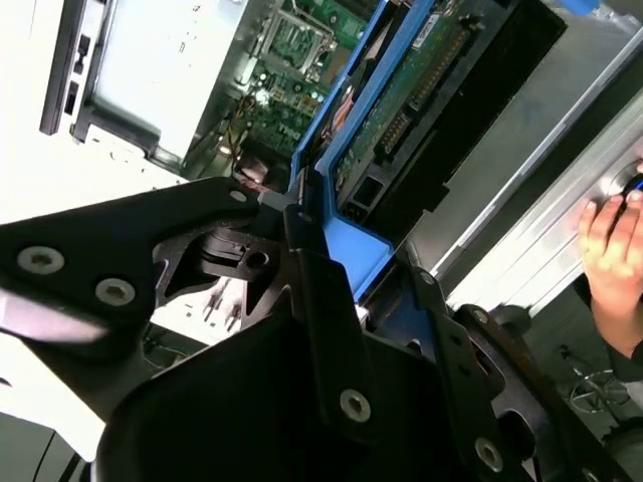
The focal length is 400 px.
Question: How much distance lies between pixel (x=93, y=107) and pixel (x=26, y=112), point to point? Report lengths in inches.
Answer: About 1.9 inches

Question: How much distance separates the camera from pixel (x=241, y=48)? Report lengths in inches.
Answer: About 13.2 inches

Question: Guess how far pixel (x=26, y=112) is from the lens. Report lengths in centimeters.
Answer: About 29.0 centimeters

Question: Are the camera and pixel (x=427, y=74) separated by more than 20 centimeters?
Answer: No

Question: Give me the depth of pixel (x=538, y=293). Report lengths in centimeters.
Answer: About 57.1 centimeters

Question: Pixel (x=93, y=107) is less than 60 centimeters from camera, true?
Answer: Yes

